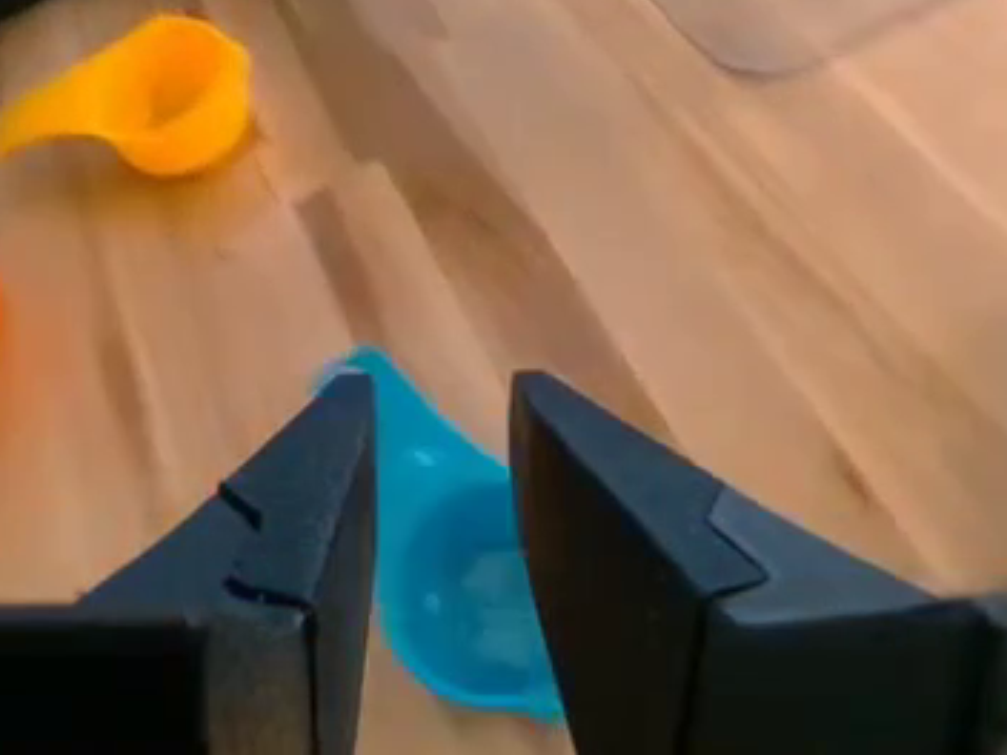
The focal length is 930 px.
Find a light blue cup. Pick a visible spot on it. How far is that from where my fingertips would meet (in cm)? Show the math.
Where the fingertips would meet: pixel (455, 410), depth ≈ 10.9 cm
Light blue cup: pixel (450, 564), depth ≈ 28.9 cm
Forward = object depth - fingertip depth = 28.9 - 10.9 = 18.0 cm
Right of the fingertips ≈ 1.6 cm
Down from the fingertips ≈ 7.9 cm
Total distance = sqrt(forward^2 + right^2 + down^2) = sqrt(18.0^2 + 1.6^2 + 7.9^2) = 19.7 cm
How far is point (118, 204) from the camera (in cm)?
44.2
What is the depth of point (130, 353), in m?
0.394
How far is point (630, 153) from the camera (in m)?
0.377
